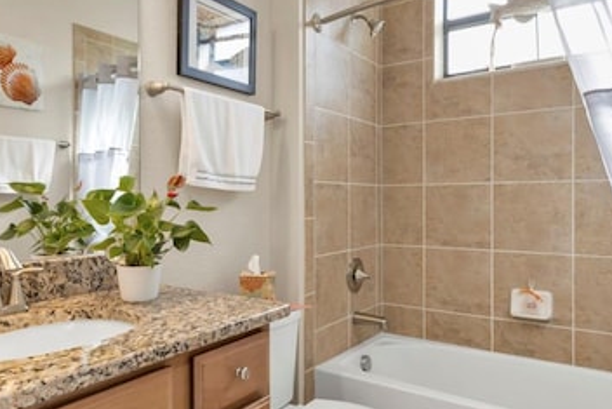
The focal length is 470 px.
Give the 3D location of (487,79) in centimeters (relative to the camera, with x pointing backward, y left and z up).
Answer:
(-246, -89, 62)

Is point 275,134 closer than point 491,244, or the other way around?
point 275,134

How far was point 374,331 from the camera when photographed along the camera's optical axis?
2.61 metres

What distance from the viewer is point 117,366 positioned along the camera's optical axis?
725 mm

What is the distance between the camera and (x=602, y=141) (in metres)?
1.62

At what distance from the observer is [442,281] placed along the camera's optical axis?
2572mm

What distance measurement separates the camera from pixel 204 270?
170cm

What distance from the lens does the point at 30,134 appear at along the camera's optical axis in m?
1.15

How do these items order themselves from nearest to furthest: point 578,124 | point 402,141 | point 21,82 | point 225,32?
1. point 21,82
2. point 225,32
3. point 578,124
4. point 402,141

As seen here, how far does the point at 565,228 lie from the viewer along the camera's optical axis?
2.30 meters

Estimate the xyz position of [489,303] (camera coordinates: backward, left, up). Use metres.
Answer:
(-2.46, -0.90, -0.50)

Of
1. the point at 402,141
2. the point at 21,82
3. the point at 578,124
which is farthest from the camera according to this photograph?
the point at 402,141

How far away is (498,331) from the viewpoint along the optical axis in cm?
243

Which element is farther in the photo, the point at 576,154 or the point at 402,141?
the point at 402,141

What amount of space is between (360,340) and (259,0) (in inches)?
67.7

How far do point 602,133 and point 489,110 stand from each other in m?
0.88

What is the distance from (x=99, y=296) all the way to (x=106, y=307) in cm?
13

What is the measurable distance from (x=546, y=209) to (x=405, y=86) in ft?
3.10

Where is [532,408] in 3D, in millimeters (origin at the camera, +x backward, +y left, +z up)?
(-2282, -1033, -940)

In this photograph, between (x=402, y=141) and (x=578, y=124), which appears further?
(x=402, y=141)

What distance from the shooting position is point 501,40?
2.50 m

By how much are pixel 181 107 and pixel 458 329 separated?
5.97 ft

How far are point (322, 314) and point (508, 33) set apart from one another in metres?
1.67
